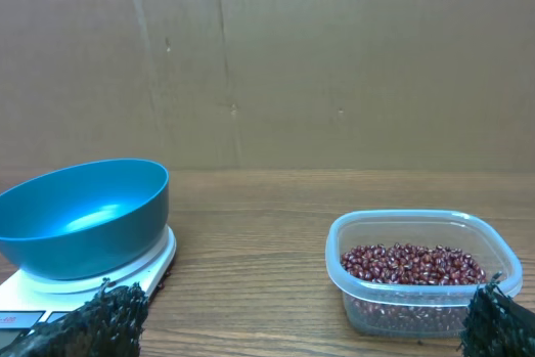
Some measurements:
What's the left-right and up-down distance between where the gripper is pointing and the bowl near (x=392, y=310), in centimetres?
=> Right by 6.4 centimetres and down by 12.8 centimetres
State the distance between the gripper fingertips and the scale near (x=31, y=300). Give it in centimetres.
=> Approximately 35.3 centimetres
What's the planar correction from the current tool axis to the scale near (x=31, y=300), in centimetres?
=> Left by 26.6 centimetres and down by 16.2 centimetres
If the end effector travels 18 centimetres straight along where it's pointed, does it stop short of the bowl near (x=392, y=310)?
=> No
